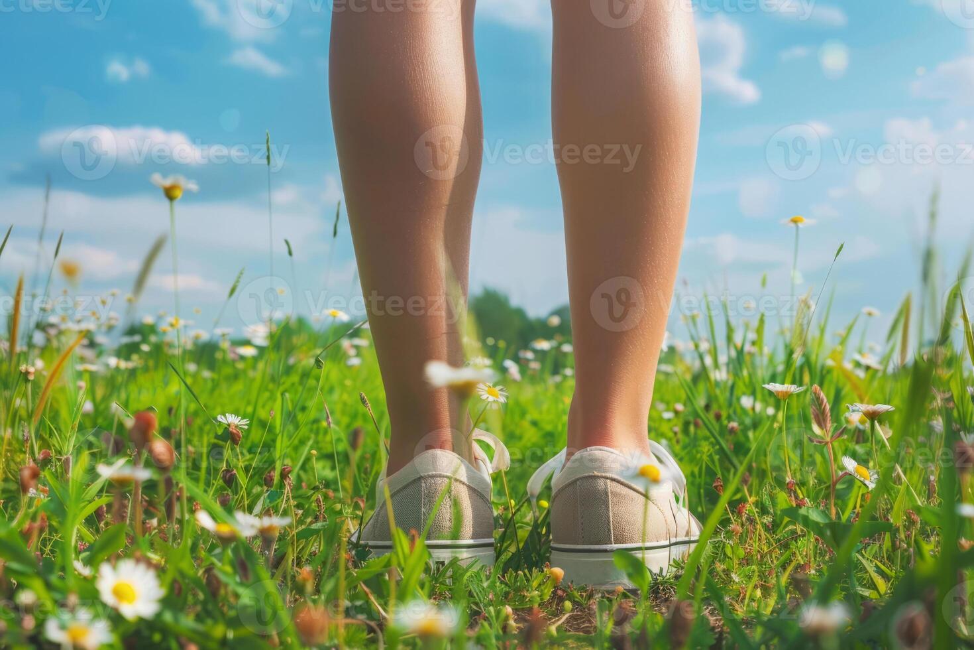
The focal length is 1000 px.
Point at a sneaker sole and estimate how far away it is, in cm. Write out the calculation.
Position in the image: (605, 563)
Edges: (552, 565), (689, 554)
Span in the image = sqrt((689 - 552)^2 + (565 - 554)^2) = 137 px
Physical span: about 8.4 cm
Distance from the camera = focal length * physical span / span in the image = 1000 * 8.4 / 137 = 61.3 cm
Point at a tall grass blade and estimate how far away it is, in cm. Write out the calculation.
Position in the image: (55, 377)
Edges: (33, 425), (81, 332)
Span in the image = sqrt((81 - 33)^2 + (425 - 332)^2) = 105 px
Physical span: about 7.1 cm
Distance from the camera = focal length * physical span / span in the image = 1000 * 7.1 / 105 = 67.6 cm
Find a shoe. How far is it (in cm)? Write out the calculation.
Position in the image: (615, 513)
Edges: (532, 503), (700, 522)
Span in the image = sqrt((700 - 532)^2 + (522 - 503)^2) = 169 px
Physical span: about 10.5 cm
Distance from the camera = focal length * physical span / span in the image = 1000 * 10.5 / 169 = 62.1 cm
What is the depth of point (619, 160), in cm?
62.8
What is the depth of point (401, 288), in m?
0.626
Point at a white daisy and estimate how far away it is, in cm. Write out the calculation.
Position in the image: (457, 377)
Edges: (426, 374), (493, 380)
Span in the image = sqrt((493 - 426)^2 + (380 - 374)^2) = 67 px
Physical span: about 3.0 cm
Distance from the camera = focal length * physical span / span in the image = 1000 * 3.0 / 67 = 44.8 cm
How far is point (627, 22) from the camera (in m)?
0.630
